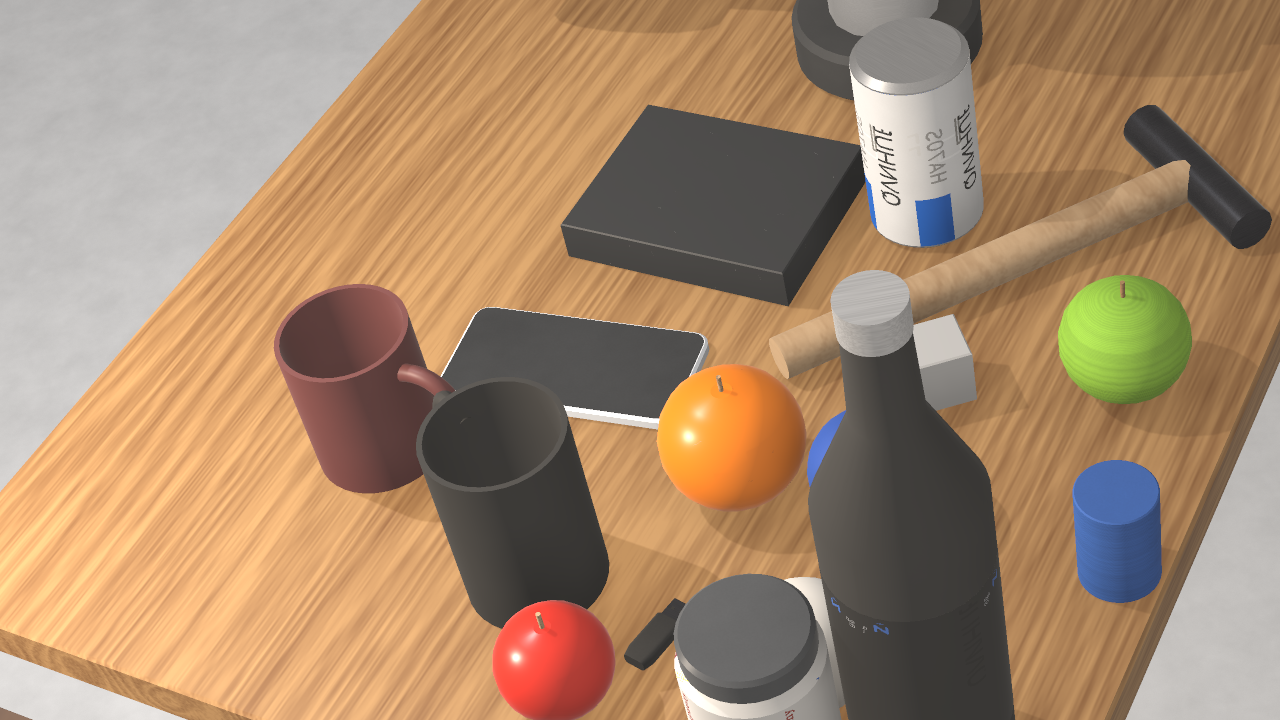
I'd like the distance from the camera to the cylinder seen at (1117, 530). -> Somewhere near 3.5 ft.
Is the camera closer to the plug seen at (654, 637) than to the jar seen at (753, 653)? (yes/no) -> no
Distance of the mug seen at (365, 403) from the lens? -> It's roughly 4.0 ft from the lens.
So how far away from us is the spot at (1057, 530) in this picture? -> It's roughly 3.8 ft from the lens.
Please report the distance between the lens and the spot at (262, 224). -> About 4.7 ft.
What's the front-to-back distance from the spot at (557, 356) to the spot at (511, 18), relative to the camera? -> Around 0.8 ft, I think.
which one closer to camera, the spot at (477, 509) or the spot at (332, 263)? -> That's the spot at (477, 509).
